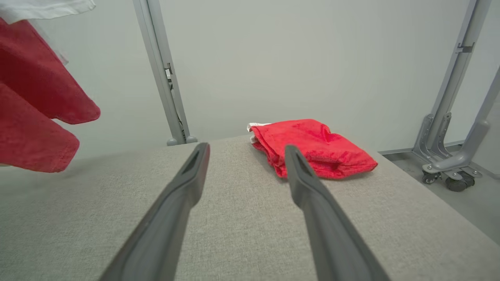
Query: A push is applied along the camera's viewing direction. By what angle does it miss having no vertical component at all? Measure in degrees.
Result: 28°
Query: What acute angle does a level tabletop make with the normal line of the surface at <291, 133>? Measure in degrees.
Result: 77°
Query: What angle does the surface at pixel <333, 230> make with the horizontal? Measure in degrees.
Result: 14°
